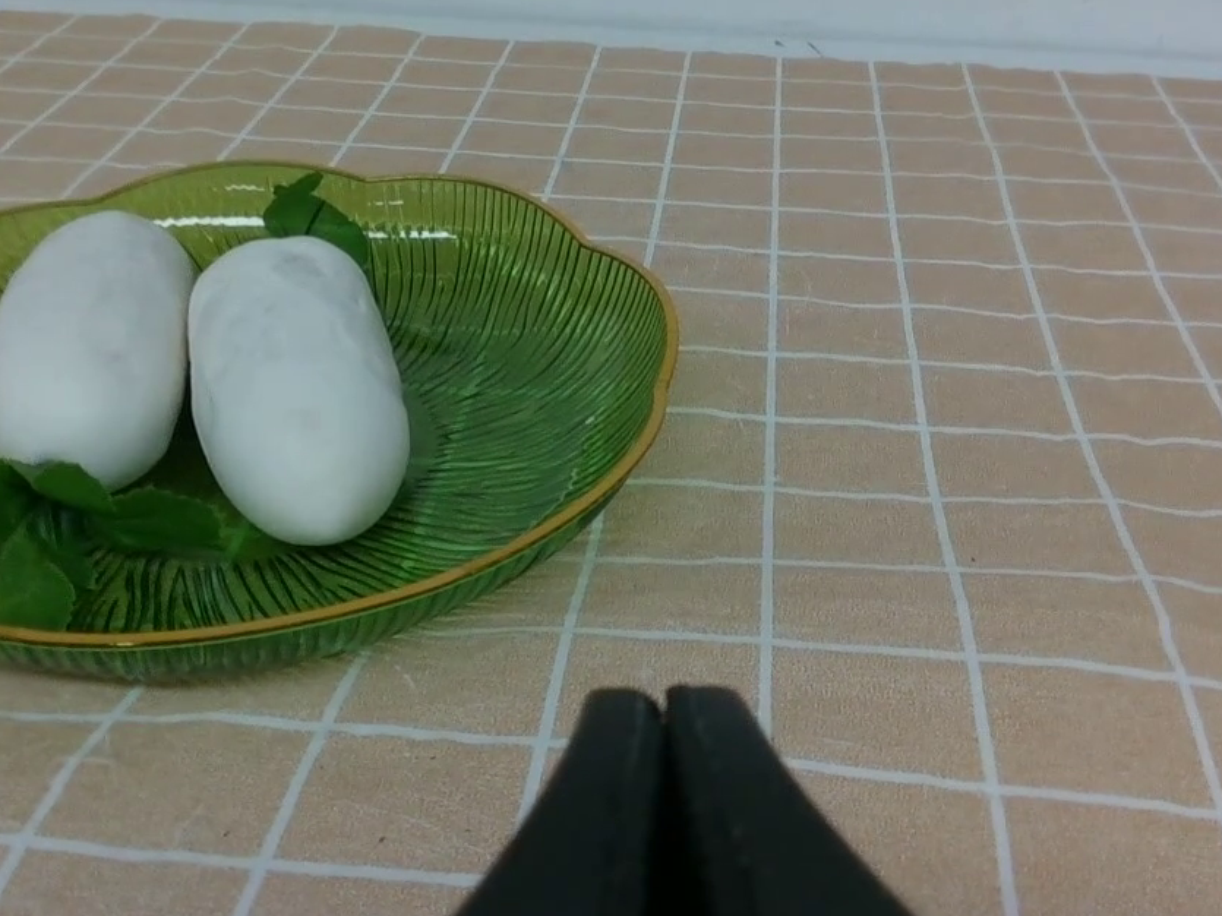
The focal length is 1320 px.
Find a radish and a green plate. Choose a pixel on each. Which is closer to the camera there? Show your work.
Radish: at (294, 381), depth ≈ 32.9 cm
Green plate: at (529, 315), depth ≈ 42.9 cm
Depths: 32.9 < 42.9
Closer: radish
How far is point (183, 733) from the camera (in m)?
0.294
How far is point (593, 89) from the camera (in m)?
0.637
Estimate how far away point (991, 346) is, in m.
0.447
